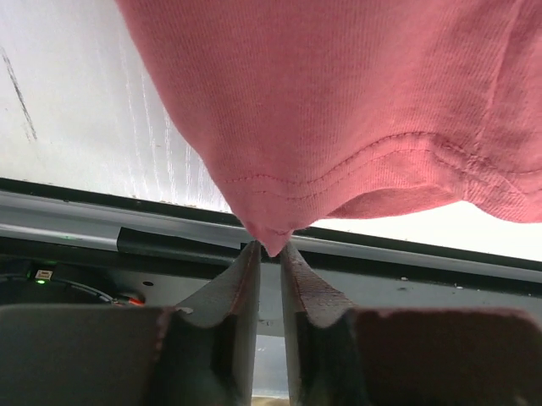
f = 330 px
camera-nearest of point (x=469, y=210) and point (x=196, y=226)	point (x=469, y=210)
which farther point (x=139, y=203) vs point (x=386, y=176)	point (x=139, y=203)
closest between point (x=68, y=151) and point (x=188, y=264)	point (x=68, y=151)
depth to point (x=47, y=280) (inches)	7
